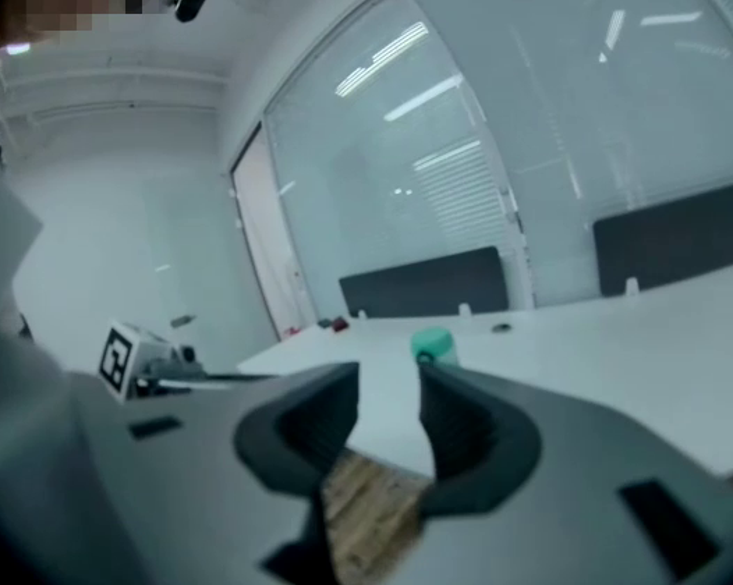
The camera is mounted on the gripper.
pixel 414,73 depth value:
21.6 inches
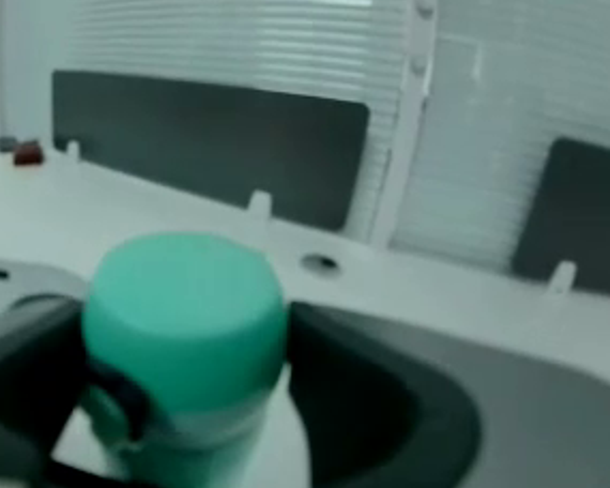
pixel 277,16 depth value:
19.9 inches
